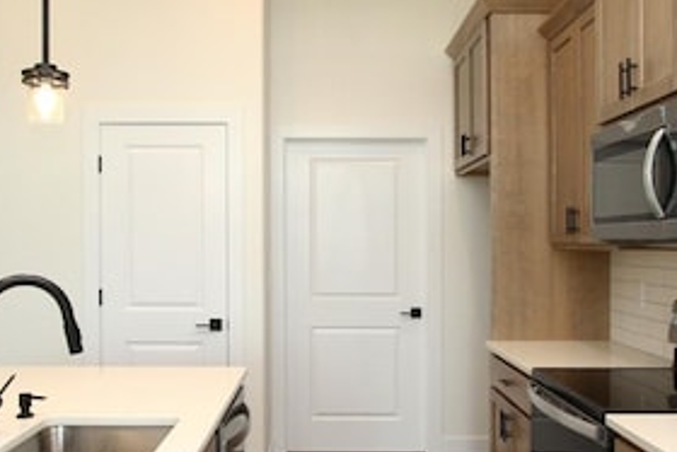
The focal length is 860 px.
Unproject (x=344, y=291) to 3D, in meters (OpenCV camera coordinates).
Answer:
(0.05, 0.42, 5.48)

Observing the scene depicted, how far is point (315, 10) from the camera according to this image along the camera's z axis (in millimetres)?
5437

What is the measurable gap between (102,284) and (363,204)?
5.48 ft

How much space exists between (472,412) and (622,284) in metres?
1.73

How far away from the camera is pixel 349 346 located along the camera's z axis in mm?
5469

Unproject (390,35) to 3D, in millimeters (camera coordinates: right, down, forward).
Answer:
(331, -1174, 5423)

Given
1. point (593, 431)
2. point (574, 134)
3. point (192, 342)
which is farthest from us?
point (192, 342)

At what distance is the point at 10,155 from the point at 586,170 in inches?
121

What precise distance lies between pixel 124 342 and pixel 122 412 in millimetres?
2424

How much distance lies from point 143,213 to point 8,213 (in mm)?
722

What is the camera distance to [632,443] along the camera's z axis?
7.11 feet

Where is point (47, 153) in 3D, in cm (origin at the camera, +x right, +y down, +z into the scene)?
(-158, -38, 483)

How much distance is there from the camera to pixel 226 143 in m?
4.80

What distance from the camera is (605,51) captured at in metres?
2.95

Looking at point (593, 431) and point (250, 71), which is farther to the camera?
point (250, 71)

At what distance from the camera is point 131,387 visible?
290 cm

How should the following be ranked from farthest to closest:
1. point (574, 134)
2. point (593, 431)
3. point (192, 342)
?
point (192, 342)
point (574, 134)
point (593, 431)

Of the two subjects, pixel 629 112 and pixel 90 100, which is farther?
pixel 90 100

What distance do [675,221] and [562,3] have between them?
72.3 inches

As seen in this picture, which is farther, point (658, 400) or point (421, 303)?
point (421, 303)

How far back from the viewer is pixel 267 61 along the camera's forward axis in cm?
523

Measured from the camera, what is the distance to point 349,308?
547cm

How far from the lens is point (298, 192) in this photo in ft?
18.0
